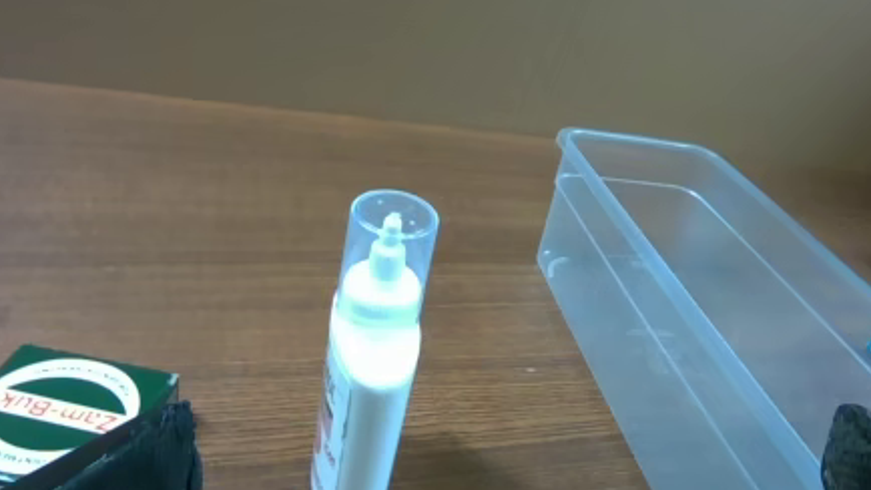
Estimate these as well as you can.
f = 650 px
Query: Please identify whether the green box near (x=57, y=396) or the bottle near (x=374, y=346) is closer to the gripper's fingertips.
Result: bottle
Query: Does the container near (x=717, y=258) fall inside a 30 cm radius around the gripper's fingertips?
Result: No
